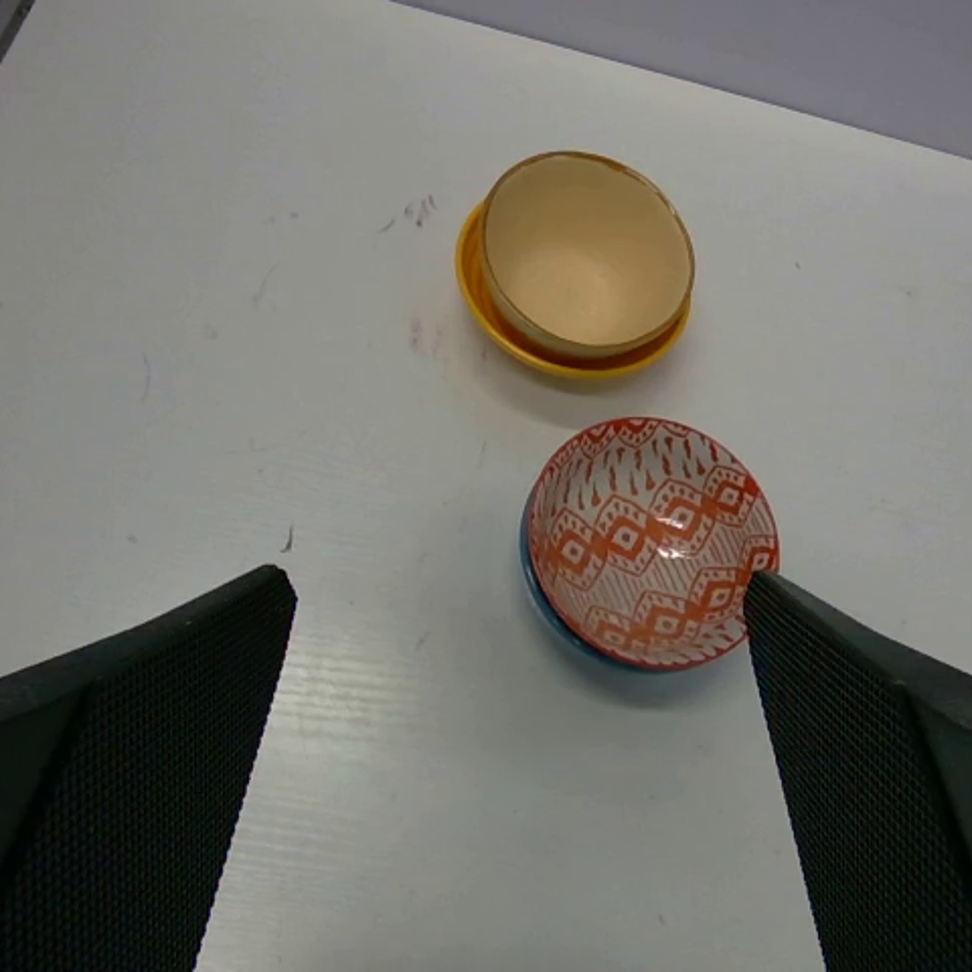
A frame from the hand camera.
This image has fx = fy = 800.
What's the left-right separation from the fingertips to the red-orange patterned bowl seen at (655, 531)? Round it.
0.06 metres right.

